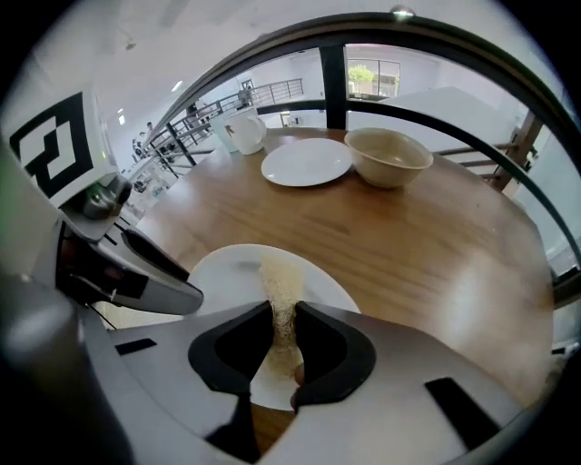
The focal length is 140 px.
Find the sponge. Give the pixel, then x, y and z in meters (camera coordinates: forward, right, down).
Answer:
(280,276), at (0.106, -0.007, 0.032)

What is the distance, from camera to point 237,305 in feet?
0.386

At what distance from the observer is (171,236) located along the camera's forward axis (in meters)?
0.202

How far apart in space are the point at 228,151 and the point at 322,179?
0.320 m

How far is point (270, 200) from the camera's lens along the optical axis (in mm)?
190

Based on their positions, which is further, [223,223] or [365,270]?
[223,223]

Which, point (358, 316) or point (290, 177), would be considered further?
point (290, 177)

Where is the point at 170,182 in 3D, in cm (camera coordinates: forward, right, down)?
(189.2, -206.0, -93.4)

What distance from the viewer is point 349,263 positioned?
123 mm

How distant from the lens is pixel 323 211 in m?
0.161

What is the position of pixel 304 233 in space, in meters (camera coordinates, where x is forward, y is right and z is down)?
(0.149, 0.018, -0.002)

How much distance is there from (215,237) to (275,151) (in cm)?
19.6

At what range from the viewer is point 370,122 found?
294mm

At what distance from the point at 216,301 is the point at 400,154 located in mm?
306

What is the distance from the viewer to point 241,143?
0.866ft

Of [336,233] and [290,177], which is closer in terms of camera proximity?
[336,233]

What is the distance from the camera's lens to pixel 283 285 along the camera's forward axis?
10.2cm

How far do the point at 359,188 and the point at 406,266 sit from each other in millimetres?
113
